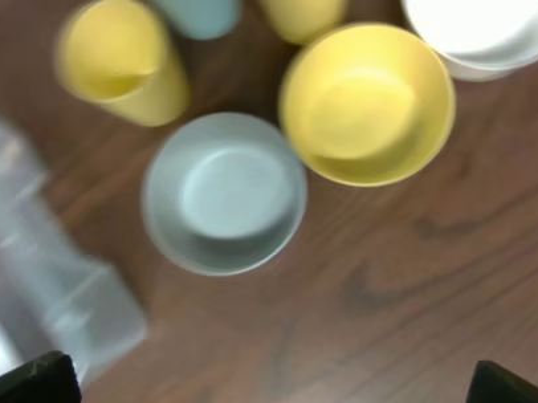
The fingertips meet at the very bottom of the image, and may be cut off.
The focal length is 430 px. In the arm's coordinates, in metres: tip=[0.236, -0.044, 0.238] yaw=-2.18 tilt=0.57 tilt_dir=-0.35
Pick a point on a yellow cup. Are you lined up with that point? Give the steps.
Yellow cup: pixel (369, 97)
Going straight down, the gripper lands at: (320, 320)
Offset right in the image ≈ 0.041 m
Offset up in the image ≈ 0.179 m
Image right, in the arm's axes = (cos(yaw), sin(yaw)) = (cos(-2.18), sin(-2.18)) = (-0.572, -0.820)
Image up, in the arm's axes = (-sin(yaw), cos(yaw)) = (0.820, -0.572)
Move = offset right × image right + offset up × image up = 0.041 × (-0.572, -0.820) + 0.179 × (0.820, -0.572) = (0.123, -0.136) m
New position = tip + move = (0.236, -0.044) + (0.123, -0.136) = (0.359, -0.180) m
Distance to move = √(0.123² + (-0.136)²) = 0.183 m
Lined up (within 0.02 m)? 0.183 ≥ 0.02, so no
